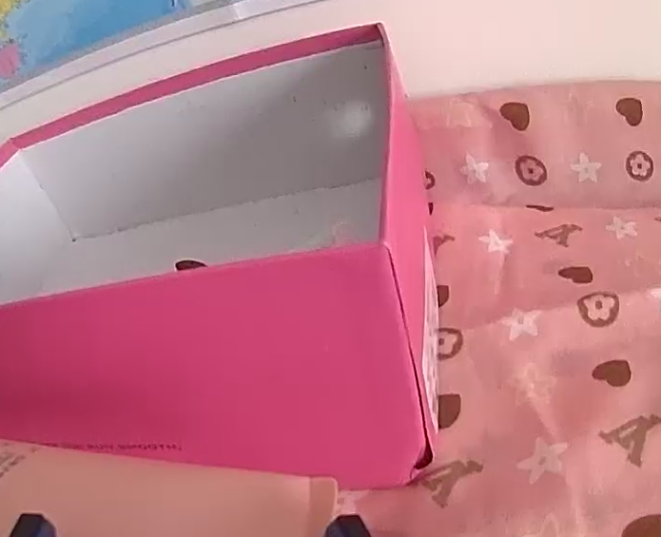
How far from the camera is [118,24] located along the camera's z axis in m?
0.387

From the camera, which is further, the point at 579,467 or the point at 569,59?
the point at 569,59

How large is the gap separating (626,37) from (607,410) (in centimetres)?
25.7

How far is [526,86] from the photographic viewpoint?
360 mm

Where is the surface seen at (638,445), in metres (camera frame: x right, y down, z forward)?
(0.119, 0.058, 0.191)

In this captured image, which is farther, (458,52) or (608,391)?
(458,52)

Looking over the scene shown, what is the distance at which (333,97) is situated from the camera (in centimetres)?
36.6

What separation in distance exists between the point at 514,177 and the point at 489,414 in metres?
0.197

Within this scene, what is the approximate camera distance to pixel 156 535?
0.110 meters

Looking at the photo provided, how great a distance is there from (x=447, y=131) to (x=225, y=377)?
0.827 ft

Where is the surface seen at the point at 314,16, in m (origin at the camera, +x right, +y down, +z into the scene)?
(-0.003, -0.169, 0.369)

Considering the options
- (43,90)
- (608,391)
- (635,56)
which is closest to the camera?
(608,391)

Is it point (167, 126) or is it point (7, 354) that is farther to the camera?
point (167, 126)

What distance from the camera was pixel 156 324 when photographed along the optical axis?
0.171 m

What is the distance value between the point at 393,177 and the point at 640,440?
0.433 feet

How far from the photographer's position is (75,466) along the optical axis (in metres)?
0.131

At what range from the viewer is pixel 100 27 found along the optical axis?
0.389m

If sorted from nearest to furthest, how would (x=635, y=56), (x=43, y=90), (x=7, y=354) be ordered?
1. (x=7, y=354)
2. (x=635, y=56)
3. (x=43, y=90)

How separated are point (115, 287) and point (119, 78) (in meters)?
0.308

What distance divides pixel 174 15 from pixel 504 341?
0.305 metres

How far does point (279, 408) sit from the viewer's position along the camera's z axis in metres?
0.187

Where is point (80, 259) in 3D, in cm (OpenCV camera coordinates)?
(-19.1, -1.1, 42.4)

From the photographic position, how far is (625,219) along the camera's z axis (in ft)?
1.034
